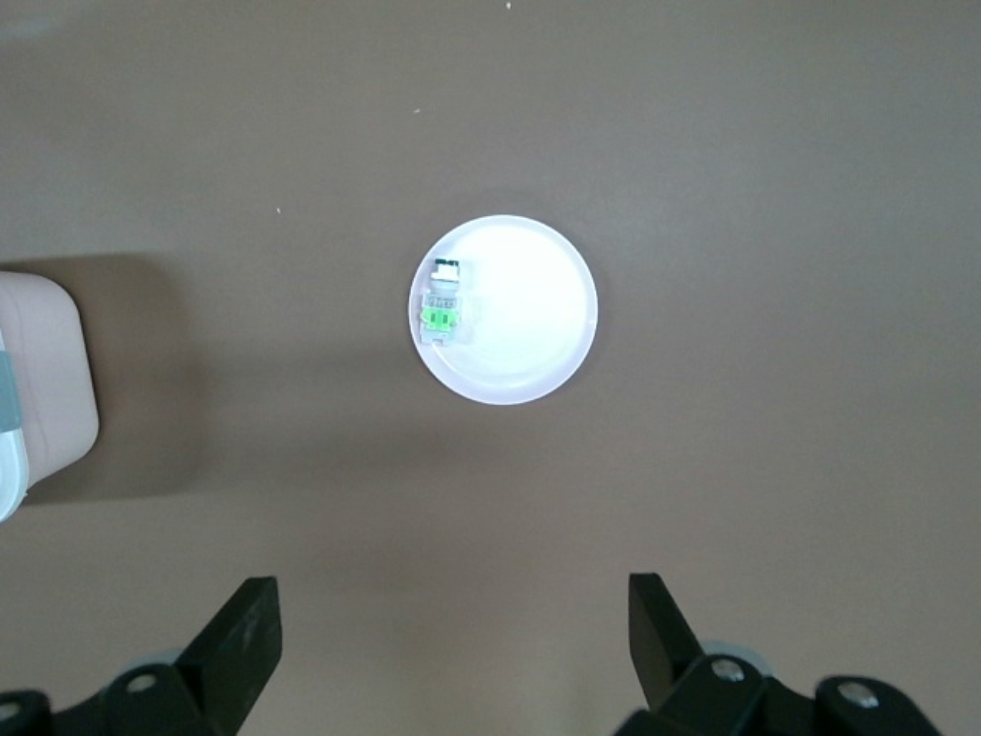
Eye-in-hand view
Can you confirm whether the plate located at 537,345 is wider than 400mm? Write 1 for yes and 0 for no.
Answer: 0
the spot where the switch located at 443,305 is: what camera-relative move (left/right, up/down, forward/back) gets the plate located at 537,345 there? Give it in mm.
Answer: 91mm left; 37mm up; 27mm back
